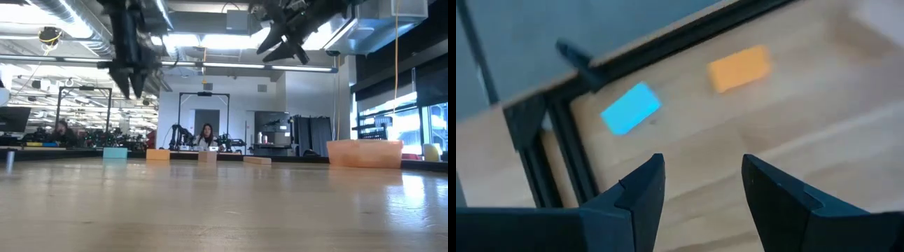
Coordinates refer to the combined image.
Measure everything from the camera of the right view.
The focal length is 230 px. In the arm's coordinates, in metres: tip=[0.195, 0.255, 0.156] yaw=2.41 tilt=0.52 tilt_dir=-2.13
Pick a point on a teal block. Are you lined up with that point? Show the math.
Teal block: at (631, 108)
Where the gripper would land: (704, 166)
Error right in the picture ≈ -0.084 m
Error up in the picture ≈ 0.066 m
Picture right, in the arm's axes = (cos(yaw), sin(yaw)) = (cos(2.41), sin(2.41)) = (-0.744, 0.668)
Picture up, in the arm's axes = (-sin(yaw), cos(yaw)) = (-0.668, -0.744)
Move = error right × picture right + error up × picture up = -0.084 × (-0.744, 0.668) + 0.066 × (-0.668, -0.744) = (0.018, -0.105) m
Target = tip + move = (0.195, 0.255) + (0.018, -0.105) = (0.213, 0.150) m
Distance to move = √(0.018² + (-0.105)²) = 0.107 m
Lined up (within 0.02 m)? 0.107 ≥ 0.02, so no
